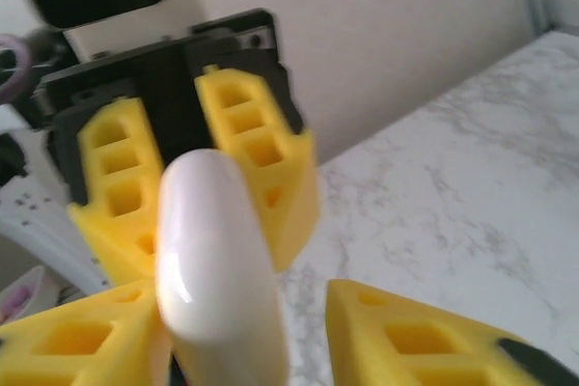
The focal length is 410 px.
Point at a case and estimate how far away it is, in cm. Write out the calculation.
Pixel: (212, 263)
Opposite edges: (156, 280), (272, 263)
Size in the image = sqrt((272 - 156)^2 + (280 - 263)^2) = 117 px
Physical size ≈ 2.1 cm
Depth = focal length * physical size / size in the image = 410 * 2.1 / 117 = 7.4 cm
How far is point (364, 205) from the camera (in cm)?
61.8
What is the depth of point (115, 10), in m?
0.130
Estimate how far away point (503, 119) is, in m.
0.605
